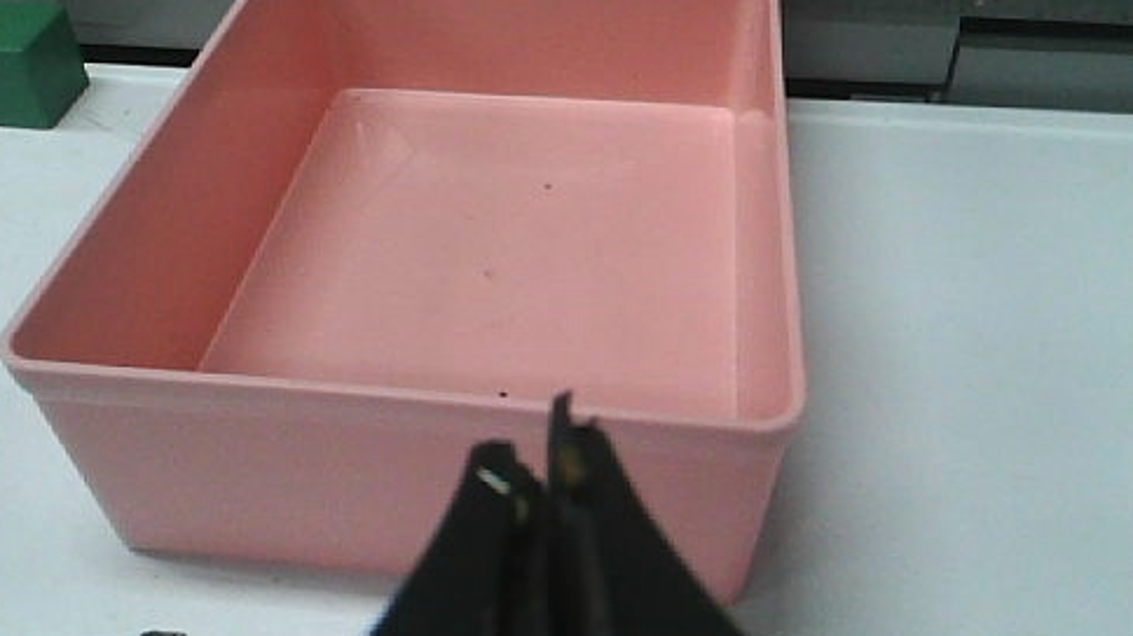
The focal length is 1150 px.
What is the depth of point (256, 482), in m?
0.37
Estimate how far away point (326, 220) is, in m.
0.55
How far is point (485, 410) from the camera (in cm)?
32.7
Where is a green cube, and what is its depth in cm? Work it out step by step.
Position in the image: (17, 64)
Endpoints: (12, 1), (12, 127)
Span in pixels = 127 − 1 = 126 px
Physical span ≈ 6.8 cm
Depth = focal length × physical span / span in pixels = 1150 × 6.8 / 126 = 62.1 cm
